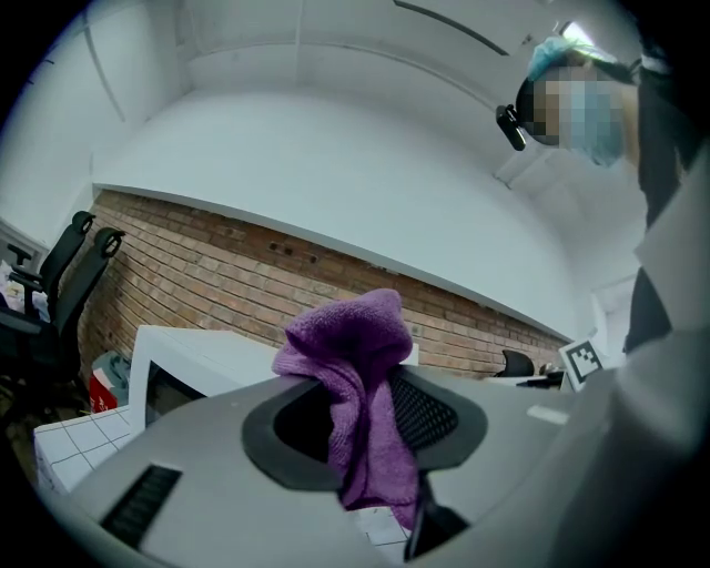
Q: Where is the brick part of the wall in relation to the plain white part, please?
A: Below the white part
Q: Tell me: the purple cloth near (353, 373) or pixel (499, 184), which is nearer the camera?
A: The purple cloth near (353, 373)
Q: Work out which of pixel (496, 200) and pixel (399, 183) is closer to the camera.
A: Pixel (399, 183)
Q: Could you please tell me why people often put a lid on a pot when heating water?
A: A lid keeps heat in, so the water boils sooner.
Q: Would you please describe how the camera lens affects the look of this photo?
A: The wide-angle lens makes straight lines look curved and leaves the corners dark.
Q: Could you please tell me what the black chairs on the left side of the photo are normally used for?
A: They are normally used for sitting on, such as when working at a desk.
